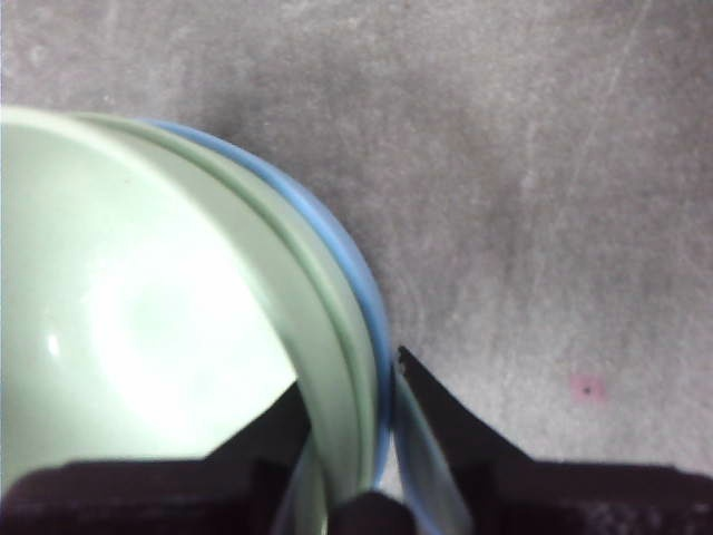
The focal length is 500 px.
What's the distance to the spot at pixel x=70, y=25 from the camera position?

9.0 in

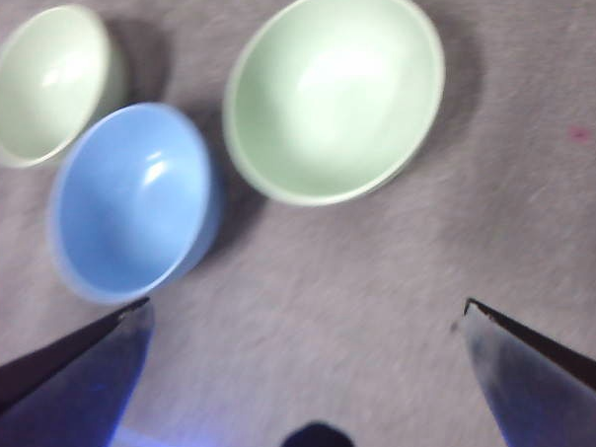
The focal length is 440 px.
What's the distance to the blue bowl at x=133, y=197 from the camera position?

14.7 in

